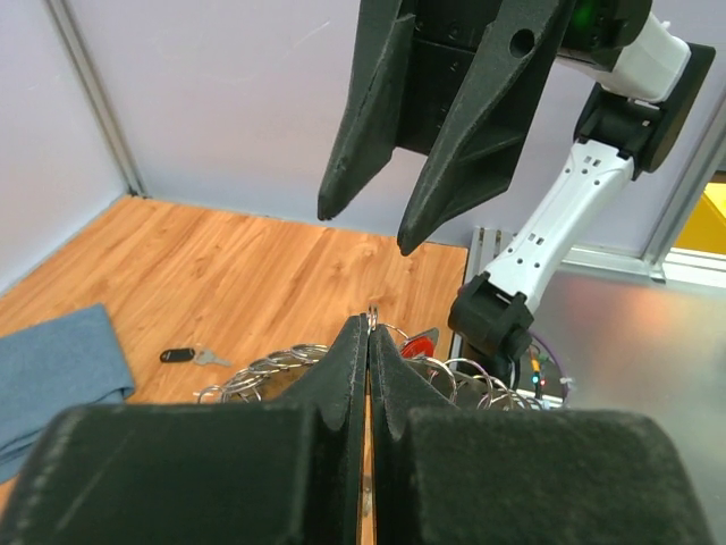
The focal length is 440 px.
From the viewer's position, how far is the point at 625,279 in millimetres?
711

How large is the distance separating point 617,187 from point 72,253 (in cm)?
85.4

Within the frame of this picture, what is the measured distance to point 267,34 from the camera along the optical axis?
68.0cm

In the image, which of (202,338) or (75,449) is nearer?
(75,449)

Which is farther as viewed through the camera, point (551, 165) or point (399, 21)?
point (551, 165)

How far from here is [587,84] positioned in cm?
61.8

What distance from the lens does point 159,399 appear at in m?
0.561

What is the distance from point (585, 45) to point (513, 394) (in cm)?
39.9

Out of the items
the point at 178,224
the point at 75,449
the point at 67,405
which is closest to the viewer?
the point at 75,449

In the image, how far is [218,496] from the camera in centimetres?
3.0

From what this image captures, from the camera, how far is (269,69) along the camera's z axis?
0.717m

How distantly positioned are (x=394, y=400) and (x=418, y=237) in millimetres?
80

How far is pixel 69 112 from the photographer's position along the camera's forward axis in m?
0.791

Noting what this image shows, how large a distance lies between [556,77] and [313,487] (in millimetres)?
710

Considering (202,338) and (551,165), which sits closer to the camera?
(202,338)

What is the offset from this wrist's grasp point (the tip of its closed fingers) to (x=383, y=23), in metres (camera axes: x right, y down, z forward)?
(0.006, -0.110, 0.010)

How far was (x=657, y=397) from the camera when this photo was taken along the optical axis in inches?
21.78

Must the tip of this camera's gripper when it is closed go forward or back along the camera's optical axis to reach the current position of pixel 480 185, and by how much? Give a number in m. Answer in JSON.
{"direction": "forward", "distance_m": 0.041}

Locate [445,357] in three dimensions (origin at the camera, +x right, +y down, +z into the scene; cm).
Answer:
(10.2, 10.9, 60.4)

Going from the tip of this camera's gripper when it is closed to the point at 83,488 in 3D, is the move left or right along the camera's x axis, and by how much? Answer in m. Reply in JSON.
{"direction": "left", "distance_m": 0.019}

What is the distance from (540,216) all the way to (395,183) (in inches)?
13.98

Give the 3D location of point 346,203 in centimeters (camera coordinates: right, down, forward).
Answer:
(-0.9, -2.7, 16.7)

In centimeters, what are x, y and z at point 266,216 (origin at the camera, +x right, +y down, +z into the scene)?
(-21.7, -12.6, 92.5)

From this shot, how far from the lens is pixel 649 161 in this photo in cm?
45.9

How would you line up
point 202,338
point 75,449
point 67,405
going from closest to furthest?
point 75,449 → point 67,405 → point 202,338

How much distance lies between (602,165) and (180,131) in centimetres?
73.3

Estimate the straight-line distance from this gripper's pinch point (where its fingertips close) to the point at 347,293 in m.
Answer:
0.548
